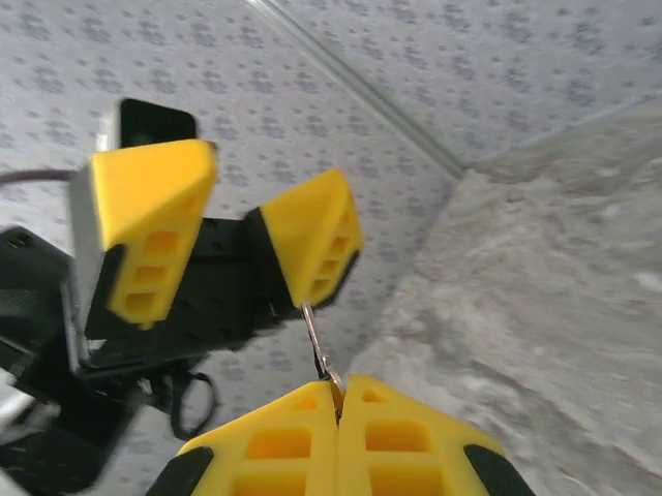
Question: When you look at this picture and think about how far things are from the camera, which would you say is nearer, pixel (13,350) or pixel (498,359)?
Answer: pixel (13,350)

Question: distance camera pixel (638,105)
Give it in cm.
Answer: approximately 49.9 centimetres

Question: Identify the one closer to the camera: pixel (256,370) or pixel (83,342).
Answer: pixel (83,342)

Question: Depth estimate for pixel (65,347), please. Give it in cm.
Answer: approximately 22.4 centimetres

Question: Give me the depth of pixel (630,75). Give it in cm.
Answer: approximately 49.9 centimetres

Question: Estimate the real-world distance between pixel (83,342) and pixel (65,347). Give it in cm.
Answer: approximately 10.6 centimetres

